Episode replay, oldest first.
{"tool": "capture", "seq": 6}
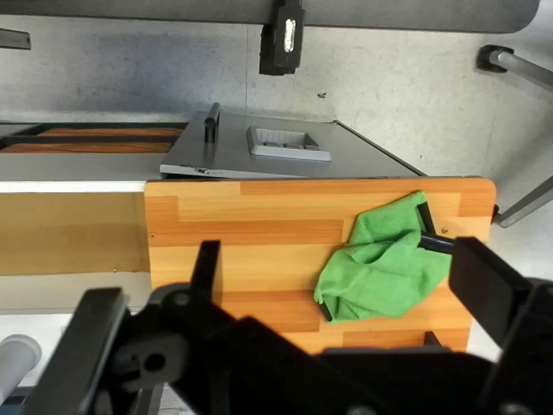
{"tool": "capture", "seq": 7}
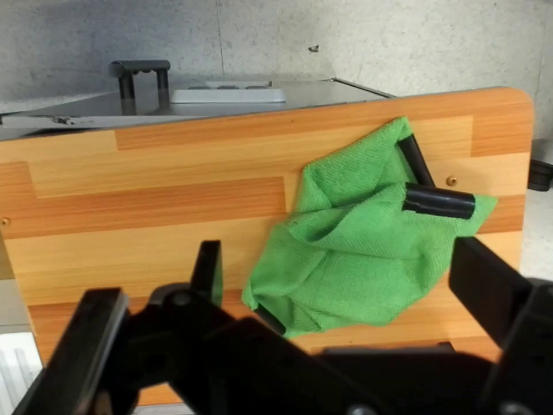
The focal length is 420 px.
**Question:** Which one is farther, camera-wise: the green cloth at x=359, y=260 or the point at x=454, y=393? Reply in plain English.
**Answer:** The green cloth at x=359, y=260 lies farther out.

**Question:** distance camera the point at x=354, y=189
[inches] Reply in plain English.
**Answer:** 12.5 inches, roughly.

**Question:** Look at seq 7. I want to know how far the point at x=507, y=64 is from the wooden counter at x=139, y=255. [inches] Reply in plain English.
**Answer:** Roughly 34.5 inches in a straight line.

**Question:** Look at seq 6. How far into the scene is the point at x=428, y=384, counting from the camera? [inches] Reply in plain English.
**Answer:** The camera is 3.4 inches from the point at x=428, y=384.

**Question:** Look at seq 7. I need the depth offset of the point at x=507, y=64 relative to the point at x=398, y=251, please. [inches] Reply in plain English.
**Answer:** About 22.5 inches.

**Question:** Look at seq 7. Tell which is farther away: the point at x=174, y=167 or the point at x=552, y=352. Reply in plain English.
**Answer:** I'd go with the point at x=174, y=167.

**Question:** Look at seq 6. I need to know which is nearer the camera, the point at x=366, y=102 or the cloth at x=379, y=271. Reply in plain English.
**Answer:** The cloth at x=379, y=271 is the nearer one.

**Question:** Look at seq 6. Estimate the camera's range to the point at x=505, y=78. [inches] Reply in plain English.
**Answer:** 42.8 inches from the camera.

